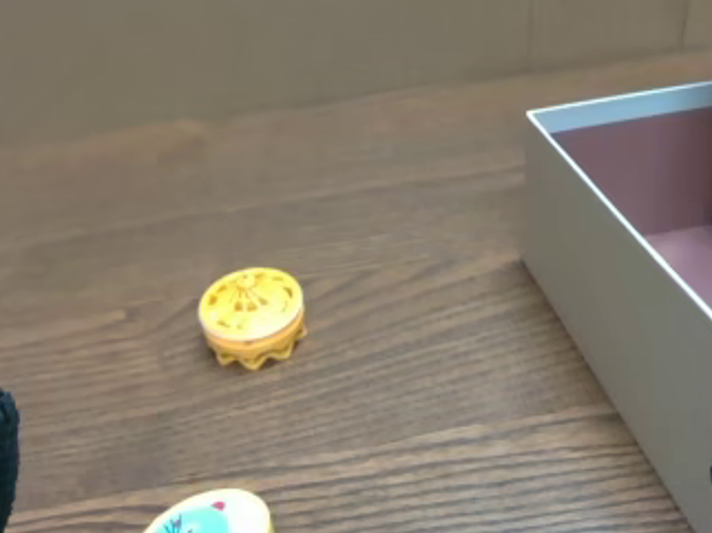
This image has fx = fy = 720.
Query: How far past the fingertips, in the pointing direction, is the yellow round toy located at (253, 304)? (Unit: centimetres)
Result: 21.4 centimetres more.
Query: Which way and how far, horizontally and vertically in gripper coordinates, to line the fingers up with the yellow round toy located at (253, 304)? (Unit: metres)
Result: The sideways and vertical offset from the gripper's axis to the yellow round toy located at (253, 304) is 0.057 metres to the left and 0.138 metres down.
